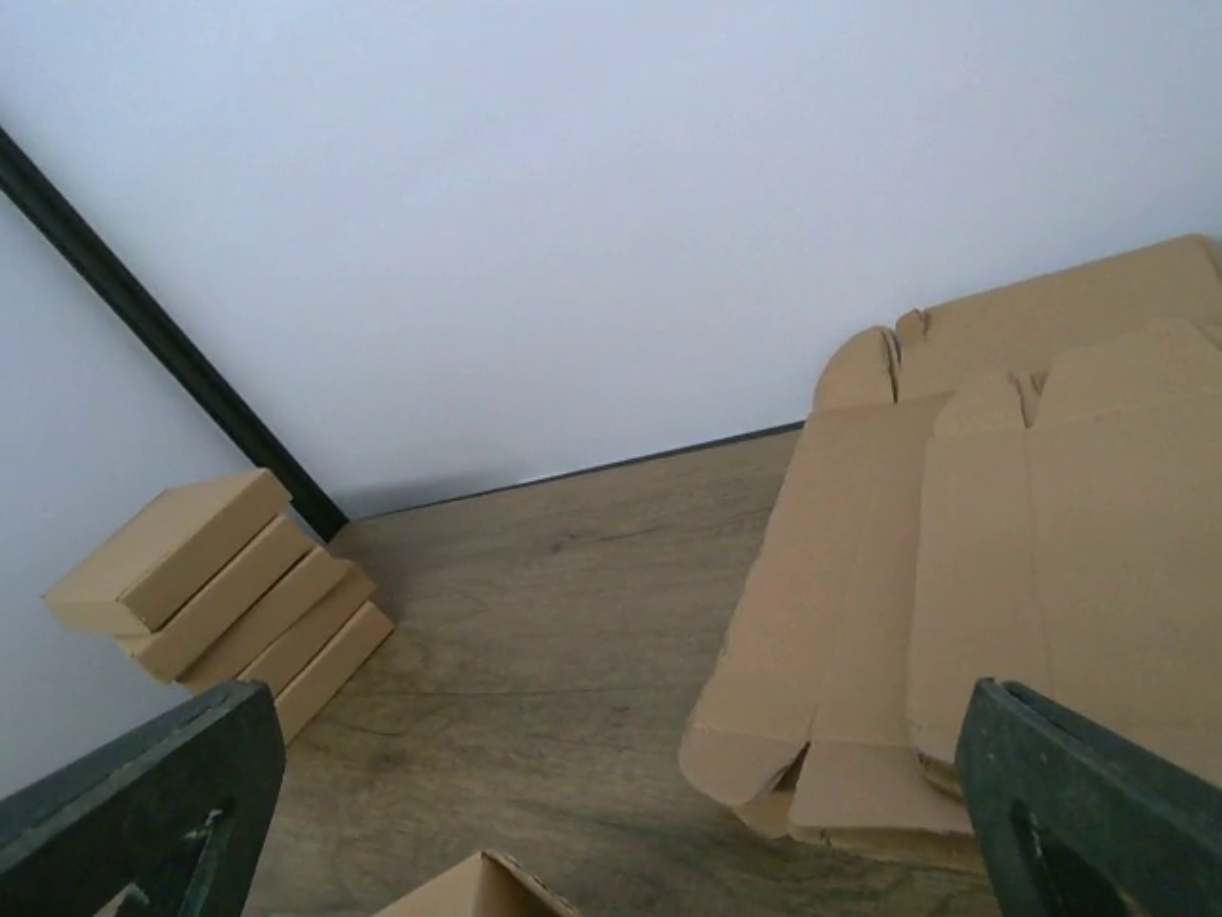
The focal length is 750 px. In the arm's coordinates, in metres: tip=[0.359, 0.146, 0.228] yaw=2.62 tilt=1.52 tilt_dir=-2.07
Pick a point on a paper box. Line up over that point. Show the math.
Paper box: pixel (485, 887)
Where the gripper would land: below the picture
Gap right in the picture ≈ -0.119 m
Gap up in the picture ≈ 0.082 m
Picture right, in the arm's axes = (cos(yaw), sin(yaw)) = (cos(2.62), sin(2.62)) = (-0.867, 0.498)
Picture up, in the arm's axes = (-sin(yaw), cos(yaw)) = (-0.498, -0.867)
Move = gap right × picture right + gap up × picture up = -0.119 × (-0.867, 0.498) + 0.082 × (-0.498, -0.867) = (0.062, -0.130) m
New position = tip + move = (0.359, 0.146) + (0.062, -0.130) = (0.421, 0.016) m
Length of the move = √(0.062² + (-0.130)²) = 0.144 m
Lined up before moving (within 0.02 m)? 0.144 ≥ 0.02, so no
